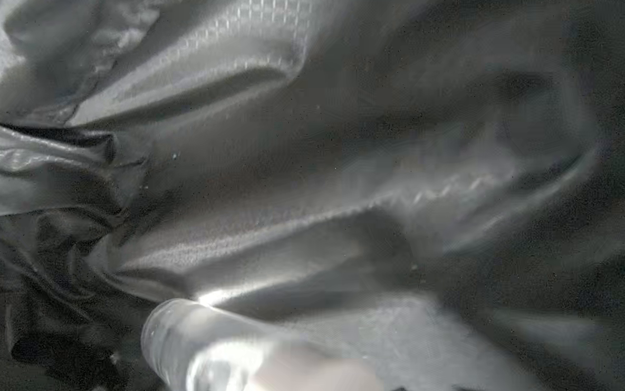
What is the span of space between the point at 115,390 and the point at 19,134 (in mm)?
173

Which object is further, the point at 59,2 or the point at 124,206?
the point at 124,206

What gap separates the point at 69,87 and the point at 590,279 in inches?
8.44

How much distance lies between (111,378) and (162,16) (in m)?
0.226

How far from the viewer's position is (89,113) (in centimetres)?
18.6

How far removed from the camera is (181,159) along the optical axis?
0.199m

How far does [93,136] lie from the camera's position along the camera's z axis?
8.34 inches

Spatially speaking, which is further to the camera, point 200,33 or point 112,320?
point 112,320

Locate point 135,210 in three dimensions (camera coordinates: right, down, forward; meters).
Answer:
(-0.117, 0.009, 0.219)

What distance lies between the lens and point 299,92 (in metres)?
0.153

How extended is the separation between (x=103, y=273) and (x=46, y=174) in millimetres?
75

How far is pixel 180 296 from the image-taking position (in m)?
0.191

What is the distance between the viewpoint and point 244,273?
0.531 ft

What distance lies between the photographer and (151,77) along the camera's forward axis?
166 mm

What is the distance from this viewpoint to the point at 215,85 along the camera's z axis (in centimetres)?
17.0

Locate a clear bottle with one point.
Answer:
[184,341]

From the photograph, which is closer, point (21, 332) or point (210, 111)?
point (210, 111)

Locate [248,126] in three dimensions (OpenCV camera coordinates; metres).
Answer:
(-0.032, -0.031, 0.170)
